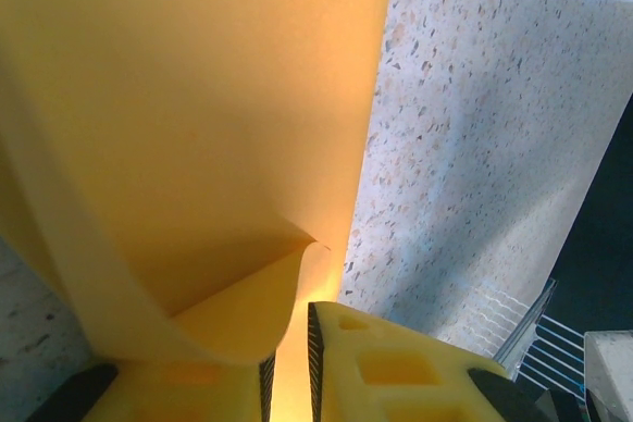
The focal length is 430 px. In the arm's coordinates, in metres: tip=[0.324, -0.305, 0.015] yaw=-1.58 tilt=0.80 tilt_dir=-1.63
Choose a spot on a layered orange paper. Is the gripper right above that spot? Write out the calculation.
Layered orange paper: pixel (152, 111)
Where the gripper would land: (283, 315)
Offset right in the image ≈ -0.022 m
Offset up in the image ≈ 0.054 m
Image right, in the arm's axes = (cos(yaw), sin(yaw)) = (cos(-1.58), sin(-1.58)) = (-0.009, -1.000)
Image up, in the arm's axes = (-sin(yaw), cos(yaw)) = (1.000, -0.009)
Move = offset right · image right + offset up · image up = -0.022 · (-0.009, -1.000) + 0.054 · (1.000, -0.009) = (0.054, 0.022) m
New position = tip + move = (0.324, -0.305) + (0.054, 0.022) = (0.378, -0.283) m
Distance to move = √(0.054² + 0.022²) = 0.058 m
Lined up (within 0.02 m)? 0.058 ≥ 0.02, so no
